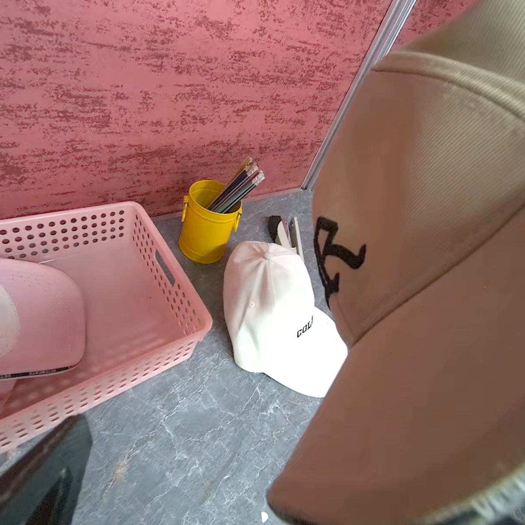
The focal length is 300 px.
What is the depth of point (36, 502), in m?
0.071
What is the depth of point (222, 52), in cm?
48.4
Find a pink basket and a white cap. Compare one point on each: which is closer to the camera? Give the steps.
Pink basket: pixel (104, 245), depth ≈ 50.8 cm
White cap: pixel (288, 343), depth ≈ 43.8 cm
Comparison: 43.8 < 50.8
Closer to the camera: white cap
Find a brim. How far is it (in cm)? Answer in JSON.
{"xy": [305, 372], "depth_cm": 45.5}
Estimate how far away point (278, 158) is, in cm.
76.3
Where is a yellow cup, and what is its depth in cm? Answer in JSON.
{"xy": [206, 230], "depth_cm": 51.2}
